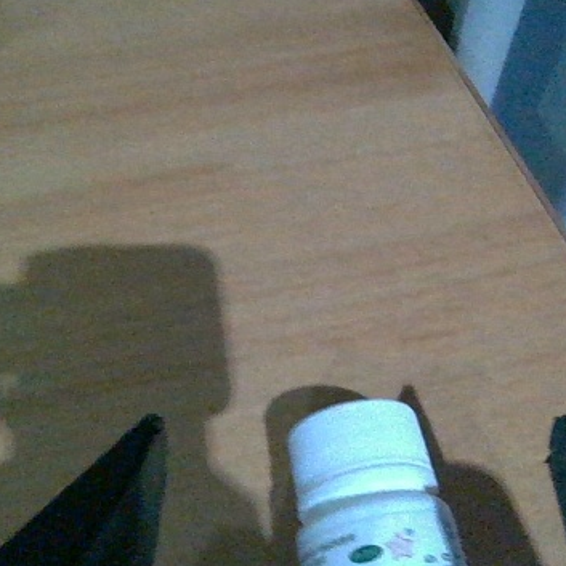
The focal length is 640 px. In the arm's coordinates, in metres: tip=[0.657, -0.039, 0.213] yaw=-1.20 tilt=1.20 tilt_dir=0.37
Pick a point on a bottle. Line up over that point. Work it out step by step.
Bottle: at (374, 547)
Going straight down, the gripper lands at: (343, 495)
Error right in the image ~ 0.005 m
Error up in the image ~ -0.008 m
Image right, in the arm's axes = (cos(yaw), sin(yaw)) = (cos(-1.20), sin(-1.20)) = (0.362, -0.932)
Image up, in the arm's axes = (-sin(yaw), cos(yaw)) = (0.932, 0.362)
Move = error right * image right + error up * image up = 0.005 * (0.362, -0.932) + (-0.008) * (0.932, 0.362) = (-0.006, -0.008) m
Goal = tip + move = (0.657, -0.039) + (-0.006, -0.008) = (0.651, -0.047) m
Distance to move = sqrt((-0.006)**2 + (-0.008)**2) = 0.010 m
Lined up already (within 0.02 m)? 0.010 < 0.02, so yes
